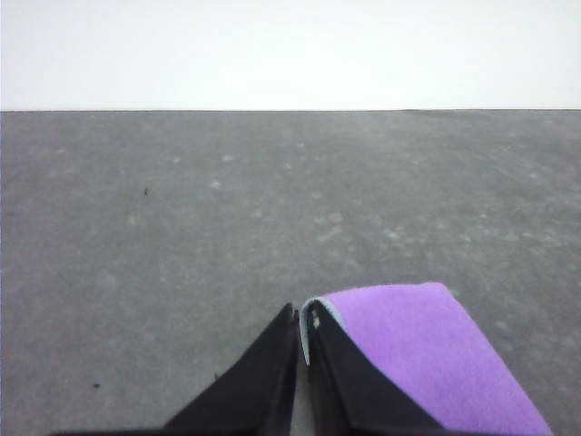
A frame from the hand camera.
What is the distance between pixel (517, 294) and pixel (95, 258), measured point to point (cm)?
Approximately 37.1 cm.
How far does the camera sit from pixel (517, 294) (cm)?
Around 36.3 cm.
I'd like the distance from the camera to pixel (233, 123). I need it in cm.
Approximately 67.4 cm.
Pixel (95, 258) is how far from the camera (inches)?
I'd estimate 14.3 in.
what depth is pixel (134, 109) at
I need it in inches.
It's 26.9 in away.
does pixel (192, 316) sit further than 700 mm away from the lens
no
